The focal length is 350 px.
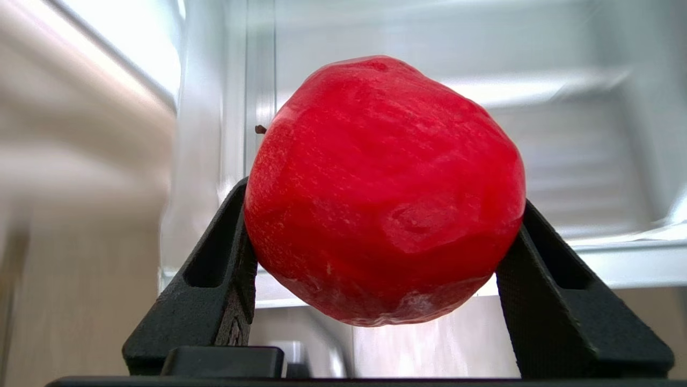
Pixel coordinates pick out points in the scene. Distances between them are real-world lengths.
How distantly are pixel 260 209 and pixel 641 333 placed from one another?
0.083 meters

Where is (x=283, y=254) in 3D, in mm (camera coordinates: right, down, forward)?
(-15, 14, 83)

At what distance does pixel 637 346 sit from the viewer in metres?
0.063

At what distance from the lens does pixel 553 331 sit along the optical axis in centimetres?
7.3

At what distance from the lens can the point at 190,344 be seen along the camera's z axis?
6.5cm

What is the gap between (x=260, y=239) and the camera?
85mm

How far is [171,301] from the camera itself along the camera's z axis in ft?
0.239

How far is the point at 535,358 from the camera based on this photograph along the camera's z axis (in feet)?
0.262

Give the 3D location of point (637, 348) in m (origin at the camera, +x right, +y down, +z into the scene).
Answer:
(0.054, 0.028, 0.062)

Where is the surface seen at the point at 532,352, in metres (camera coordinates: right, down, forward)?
(0.045, 0.037, 0.081)

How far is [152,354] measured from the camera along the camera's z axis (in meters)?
0.063

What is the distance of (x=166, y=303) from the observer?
0.072 m

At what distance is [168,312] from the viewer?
7.1cm
